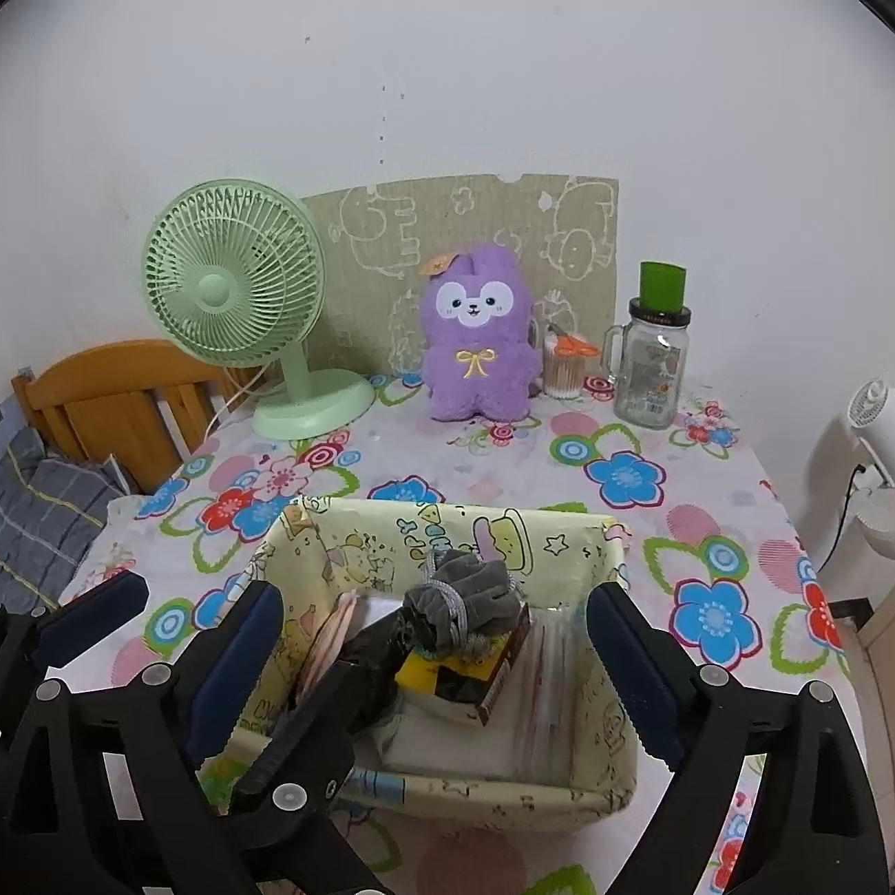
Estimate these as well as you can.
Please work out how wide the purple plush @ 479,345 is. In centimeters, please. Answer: 12.3 centimeters
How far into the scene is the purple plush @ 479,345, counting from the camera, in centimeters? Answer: 45.9 centimeters
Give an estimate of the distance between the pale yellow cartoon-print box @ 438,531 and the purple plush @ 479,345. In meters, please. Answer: 0.284 meters
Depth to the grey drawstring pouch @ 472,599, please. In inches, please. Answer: 7.7 inches
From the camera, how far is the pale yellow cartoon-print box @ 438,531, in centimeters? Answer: 24.1 centimeters
